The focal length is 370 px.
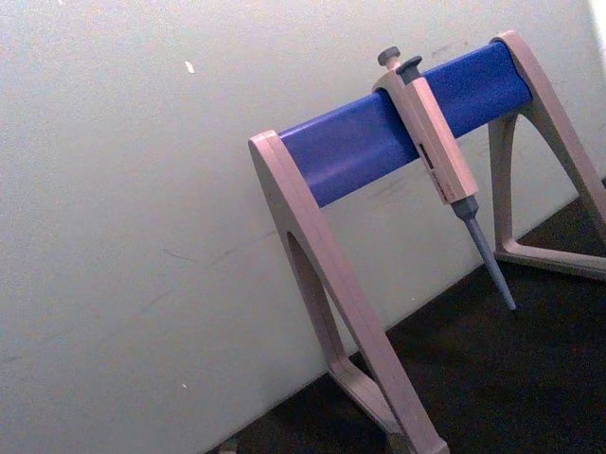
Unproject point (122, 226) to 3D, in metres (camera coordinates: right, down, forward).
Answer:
(-0.170, 0.005, 0.348)

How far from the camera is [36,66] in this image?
0.984 feet

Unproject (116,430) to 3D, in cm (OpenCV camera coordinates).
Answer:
(-19.6, 22.0, 38.7)

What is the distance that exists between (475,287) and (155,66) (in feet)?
1.21

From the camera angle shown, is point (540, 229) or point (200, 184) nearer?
point (200, 184)

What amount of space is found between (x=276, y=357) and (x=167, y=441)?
148mm

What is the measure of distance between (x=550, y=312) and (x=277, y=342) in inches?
10.61

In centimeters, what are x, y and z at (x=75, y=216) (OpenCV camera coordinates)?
(-20.6, -0.5, 33.3)

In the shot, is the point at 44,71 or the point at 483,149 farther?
the point at 483,149

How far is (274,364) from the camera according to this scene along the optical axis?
16.92 inches

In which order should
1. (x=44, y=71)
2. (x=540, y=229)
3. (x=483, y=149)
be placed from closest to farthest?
1. (x=44, y=71)
2. (x=540, y=229)
3. (x=483, y=149)

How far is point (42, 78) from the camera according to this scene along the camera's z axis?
303 millimetres

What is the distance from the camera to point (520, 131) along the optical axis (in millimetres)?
464

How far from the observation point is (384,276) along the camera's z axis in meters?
0.45

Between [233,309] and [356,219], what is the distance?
168 millimetres

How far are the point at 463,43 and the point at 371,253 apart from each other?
0.26 m

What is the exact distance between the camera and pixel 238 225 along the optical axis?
383 millimetres

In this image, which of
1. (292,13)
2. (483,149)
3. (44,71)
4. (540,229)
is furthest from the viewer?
(483,149)

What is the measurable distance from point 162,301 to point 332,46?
309 millimetres

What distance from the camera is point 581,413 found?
0.689 feet

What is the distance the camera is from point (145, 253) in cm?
35.9

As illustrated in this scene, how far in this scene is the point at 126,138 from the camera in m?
0.33

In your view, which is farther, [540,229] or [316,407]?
[540,229]
